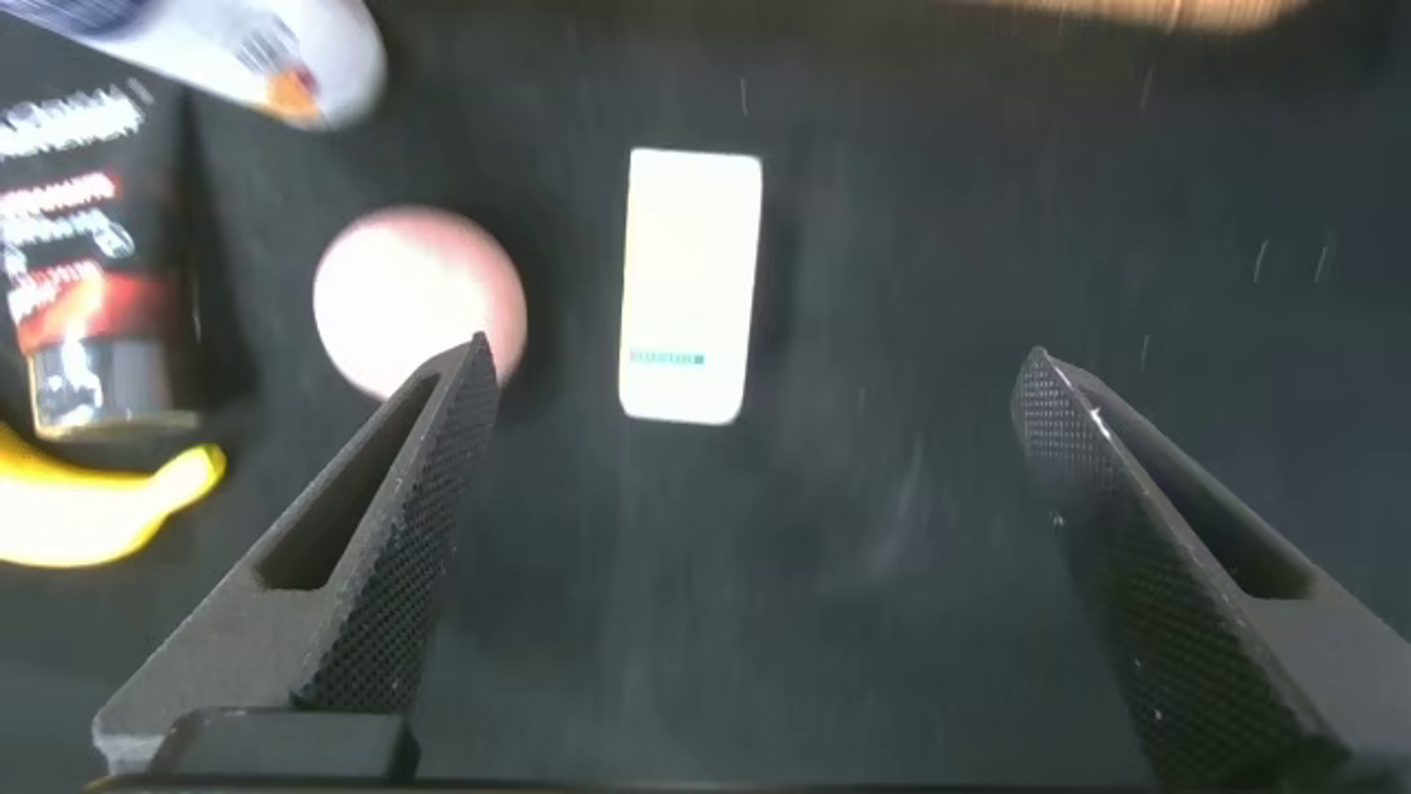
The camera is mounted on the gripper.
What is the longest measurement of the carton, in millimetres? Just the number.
85
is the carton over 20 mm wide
yes
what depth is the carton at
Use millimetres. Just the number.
225
